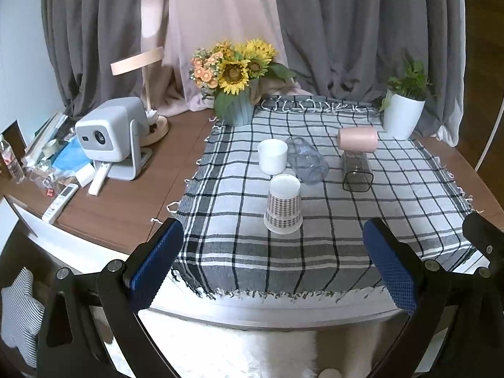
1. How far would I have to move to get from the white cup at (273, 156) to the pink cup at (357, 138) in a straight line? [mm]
254
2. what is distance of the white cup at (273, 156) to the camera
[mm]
476
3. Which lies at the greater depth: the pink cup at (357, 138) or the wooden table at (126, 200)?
pink cup
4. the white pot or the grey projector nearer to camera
grey projector
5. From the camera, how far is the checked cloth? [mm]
411
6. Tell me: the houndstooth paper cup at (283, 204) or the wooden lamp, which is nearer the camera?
houndstooth paper cup
